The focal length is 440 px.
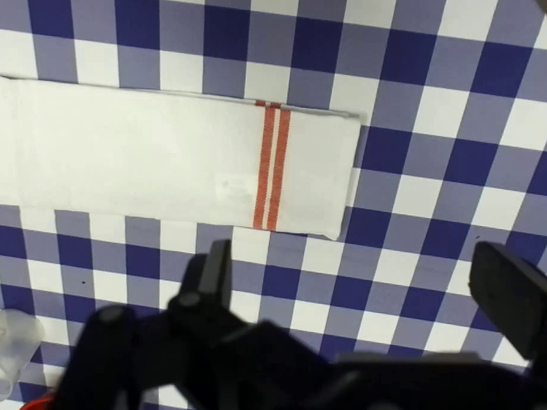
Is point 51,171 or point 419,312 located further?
point 419,312

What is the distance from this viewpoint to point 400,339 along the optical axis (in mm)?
534

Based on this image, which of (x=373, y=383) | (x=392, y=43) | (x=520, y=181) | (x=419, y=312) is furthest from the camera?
(x=419, y=312)

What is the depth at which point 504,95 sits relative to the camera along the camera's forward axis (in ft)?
1.308

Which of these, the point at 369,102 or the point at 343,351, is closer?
the point at 369,102

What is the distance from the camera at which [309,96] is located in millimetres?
411

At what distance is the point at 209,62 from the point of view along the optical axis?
1.327 ft

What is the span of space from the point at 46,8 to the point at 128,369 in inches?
16.19

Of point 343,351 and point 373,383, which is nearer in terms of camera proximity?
point 373,383

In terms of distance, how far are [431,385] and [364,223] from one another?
0.381 m

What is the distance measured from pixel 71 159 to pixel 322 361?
433 mm

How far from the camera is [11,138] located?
0.448m

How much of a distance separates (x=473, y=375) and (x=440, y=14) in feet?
1.170

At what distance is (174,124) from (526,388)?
392 millimetres

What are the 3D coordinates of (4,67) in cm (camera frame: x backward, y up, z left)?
(-42.1, 13.4, 26.0)

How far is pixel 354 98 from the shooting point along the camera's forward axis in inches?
16.10

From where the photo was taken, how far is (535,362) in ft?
0.294

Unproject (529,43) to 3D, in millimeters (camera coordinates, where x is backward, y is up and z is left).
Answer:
(-379, 138, -218)

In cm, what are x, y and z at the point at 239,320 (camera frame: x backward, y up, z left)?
(-10.7, -2.8, 0.8)

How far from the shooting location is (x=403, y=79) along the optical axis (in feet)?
1.307

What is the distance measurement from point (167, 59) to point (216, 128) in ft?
0.253

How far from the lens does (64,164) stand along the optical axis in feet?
1.494

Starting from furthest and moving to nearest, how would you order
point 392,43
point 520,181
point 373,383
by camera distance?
point 520,181, point 392,43, point 373,383
